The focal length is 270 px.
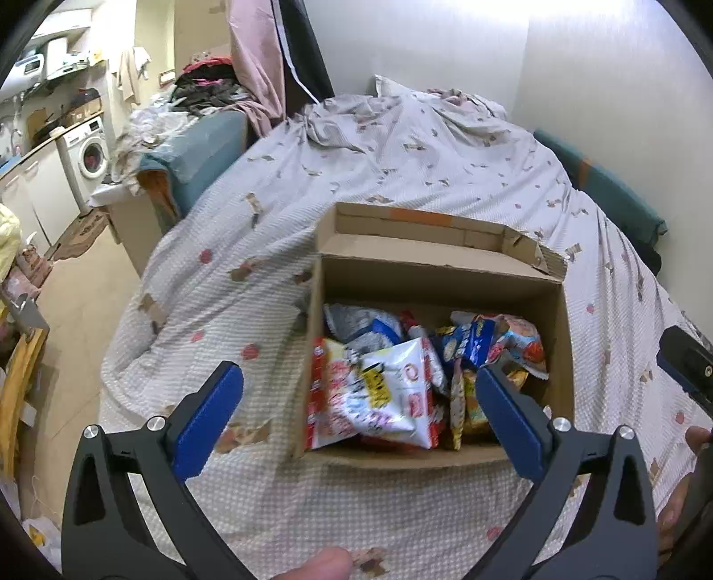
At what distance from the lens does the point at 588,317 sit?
37.6 cm

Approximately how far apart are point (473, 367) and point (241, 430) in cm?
25.7

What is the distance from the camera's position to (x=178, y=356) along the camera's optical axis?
12.03 inches

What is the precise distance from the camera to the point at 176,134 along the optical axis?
1.651ft

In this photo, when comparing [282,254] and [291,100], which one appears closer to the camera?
[282,254]

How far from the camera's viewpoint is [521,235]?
1.185ft

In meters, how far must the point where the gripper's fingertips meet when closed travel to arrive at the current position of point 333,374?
0.102

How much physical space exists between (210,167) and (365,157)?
0.437 meters

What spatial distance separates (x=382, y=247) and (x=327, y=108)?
1.019 m

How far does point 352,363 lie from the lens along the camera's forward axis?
0.227 metres

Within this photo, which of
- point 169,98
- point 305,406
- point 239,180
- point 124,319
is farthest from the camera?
point 169,98

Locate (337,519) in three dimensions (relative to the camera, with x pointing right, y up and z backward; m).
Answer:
(-0.020, -0.228, -0.197)

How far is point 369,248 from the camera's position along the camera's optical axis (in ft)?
0.973

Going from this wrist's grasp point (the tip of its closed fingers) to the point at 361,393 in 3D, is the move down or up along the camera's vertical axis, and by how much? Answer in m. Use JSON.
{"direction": "down", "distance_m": 0.055}

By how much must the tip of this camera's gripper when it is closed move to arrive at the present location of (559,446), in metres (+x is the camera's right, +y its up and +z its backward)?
(0.057, -0.010, 0.079)

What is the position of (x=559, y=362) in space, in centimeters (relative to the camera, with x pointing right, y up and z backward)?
(22.9, -8.6, -24.2)

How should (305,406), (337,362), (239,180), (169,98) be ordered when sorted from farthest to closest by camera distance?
(169,98) → (239,180) → (337,362) → (305,406)

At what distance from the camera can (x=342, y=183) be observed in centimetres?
60.4

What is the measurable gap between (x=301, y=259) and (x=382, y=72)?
4.415ft

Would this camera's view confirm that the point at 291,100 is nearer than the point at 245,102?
No

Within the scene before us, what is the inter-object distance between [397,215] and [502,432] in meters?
0.367

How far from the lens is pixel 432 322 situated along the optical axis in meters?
0.333

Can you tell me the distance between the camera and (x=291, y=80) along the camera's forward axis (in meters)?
0.916

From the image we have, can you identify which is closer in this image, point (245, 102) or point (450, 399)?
point (450, 399)

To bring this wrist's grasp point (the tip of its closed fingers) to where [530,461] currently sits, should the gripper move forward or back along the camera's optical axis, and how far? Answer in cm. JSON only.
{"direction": "back", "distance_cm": 7.3}

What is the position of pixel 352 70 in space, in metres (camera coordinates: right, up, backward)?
(-0.031, 1.149, -1.129)

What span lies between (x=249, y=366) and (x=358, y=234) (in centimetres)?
24.7
